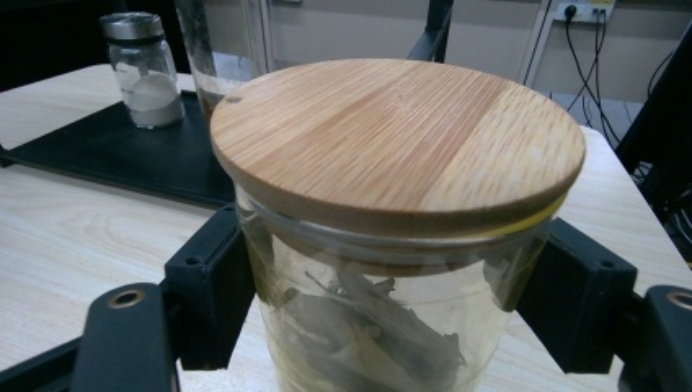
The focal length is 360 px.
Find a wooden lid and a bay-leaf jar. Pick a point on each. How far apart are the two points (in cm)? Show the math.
Wooden lid: pixel (387, 147), depth ≈ 6.0 cm
Bay-leaf jar: pixel (402, 162), depth ≈ 5.6 cm
Offset in the image plane ≈ 0.3 cm
Depth offset = 6.0 − 5.6 = 0.4 cm
Straight-line distance = √(offset in the image plane² + depth offset²) = √(0.3² + 0.4²) = 0.5 cm
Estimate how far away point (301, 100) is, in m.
0.076
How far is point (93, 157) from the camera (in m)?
0.343
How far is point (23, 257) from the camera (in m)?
0.248
